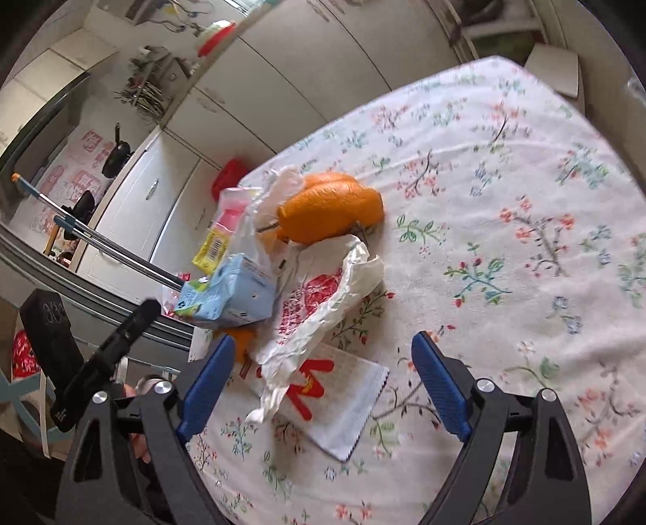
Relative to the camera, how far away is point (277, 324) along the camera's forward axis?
0.219 meters

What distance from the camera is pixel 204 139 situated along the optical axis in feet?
3.895

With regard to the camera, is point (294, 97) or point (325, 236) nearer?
point (325, 236)

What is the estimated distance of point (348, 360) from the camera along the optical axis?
15.9 centimetres

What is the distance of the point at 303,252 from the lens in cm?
23.6

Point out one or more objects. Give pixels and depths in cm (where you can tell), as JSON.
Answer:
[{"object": "larger peel", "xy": [331, 210], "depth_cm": 19.4}, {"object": "crumpled white bag", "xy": [323, 299]}, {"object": "carton", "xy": [230, 295], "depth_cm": 18.9}]

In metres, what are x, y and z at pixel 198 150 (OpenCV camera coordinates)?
(-0.761, -0.736, 1.250)

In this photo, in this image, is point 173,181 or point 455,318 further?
point 173,181

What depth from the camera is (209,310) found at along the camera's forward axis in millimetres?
209

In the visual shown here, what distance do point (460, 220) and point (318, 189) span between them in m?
0.115

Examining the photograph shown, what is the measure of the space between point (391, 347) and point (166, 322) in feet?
2.096

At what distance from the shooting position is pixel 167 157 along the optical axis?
3.627 feet

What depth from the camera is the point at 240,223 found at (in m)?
0.256

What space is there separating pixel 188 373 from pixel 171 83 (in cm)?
195.5

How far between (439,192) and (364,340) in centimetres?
12.3

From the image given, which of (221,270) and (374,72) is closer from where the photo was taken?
(221,270)

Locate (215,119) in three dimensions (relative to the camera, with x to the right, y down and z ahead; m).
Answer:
(-0.583, -0.817, 1.072)

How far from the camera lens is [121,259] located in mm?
553
